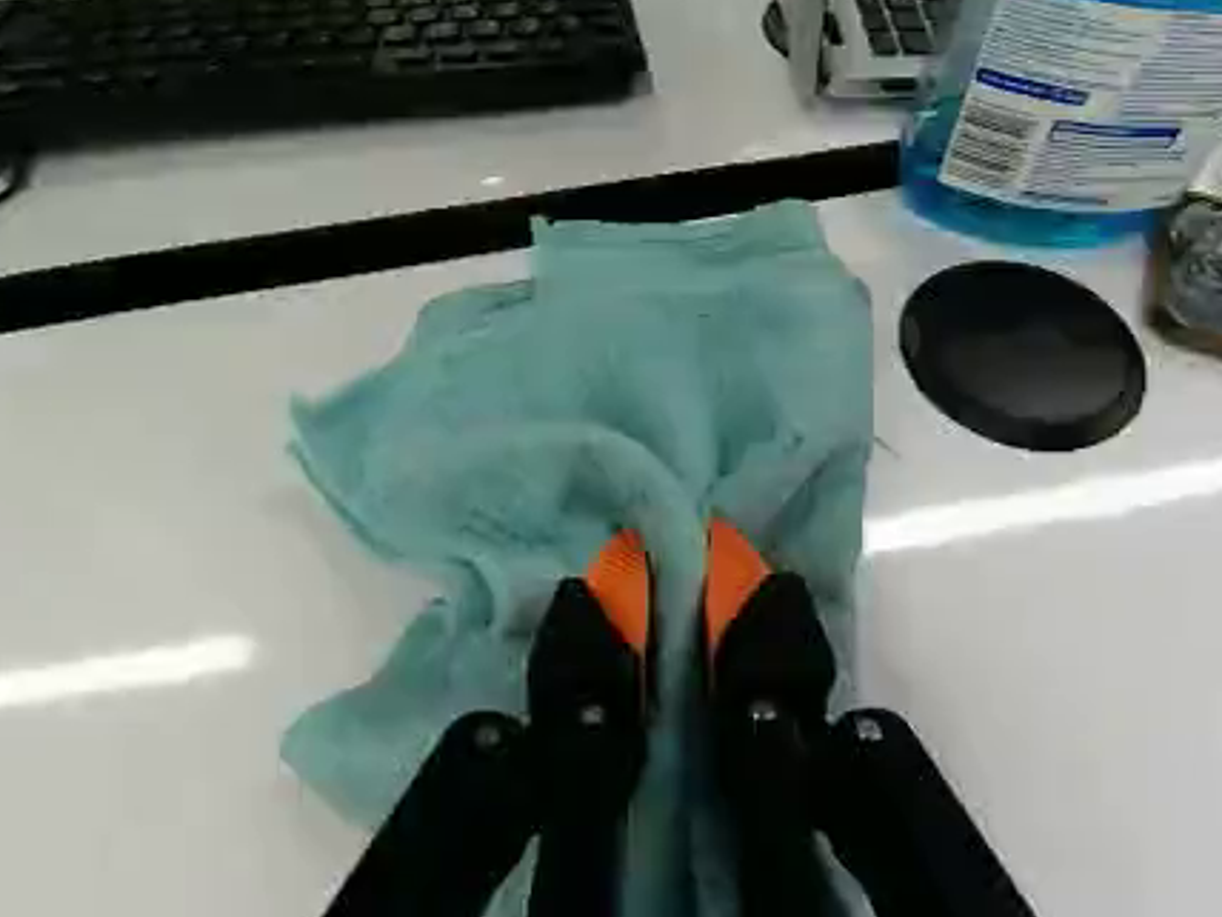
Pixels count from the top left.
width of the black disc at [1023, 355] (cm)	9.2
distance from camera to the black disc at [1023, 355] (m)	0.257
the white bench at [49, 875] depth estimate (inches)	6.8
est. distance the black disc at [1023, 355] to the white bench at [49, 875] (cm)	33.9
